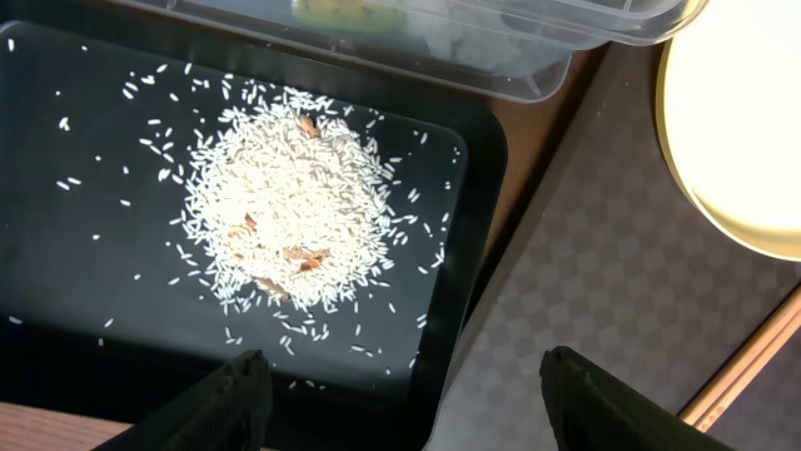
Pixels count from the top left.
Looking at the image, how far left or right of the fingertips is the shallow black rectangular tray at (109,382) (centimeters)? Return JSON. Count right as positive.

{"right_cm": -16.0}

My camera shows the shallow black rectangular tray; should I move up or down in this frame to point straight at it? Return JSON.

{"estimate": "down"}

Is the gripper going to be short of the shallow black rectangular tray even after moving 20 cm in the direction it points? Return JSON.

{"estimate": false}

